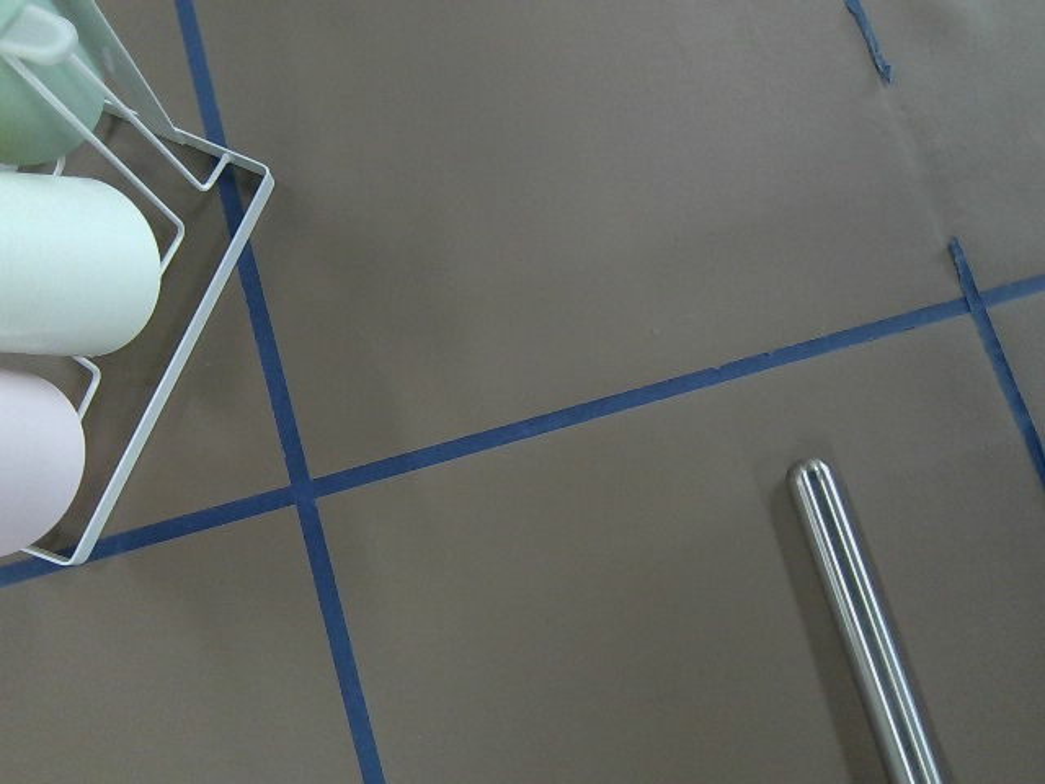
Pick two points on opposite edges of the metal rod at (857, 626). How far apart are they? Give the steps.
Actual size ≈ 2.6 cm
Edge pixels: (841, 632), (886, 617)
Apparent size = √((886 − 841)² + (632 − 617)²) = 47 px
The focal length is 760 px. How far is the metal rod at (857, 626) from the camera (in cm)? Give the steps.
Depth = focal length × actual size / apparent size = 760 × 2.6 / 47 = 42.0 cm
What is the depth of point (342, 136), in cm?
43.1
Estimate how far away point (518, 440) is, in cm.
40.9
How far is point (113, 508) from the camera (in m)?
0.382
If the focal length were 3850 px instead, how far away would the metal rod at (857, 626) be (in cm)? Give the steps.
Depth = focal length × actual size / apparent size = 3850 × 2.6 / 47 = 213.0 cm
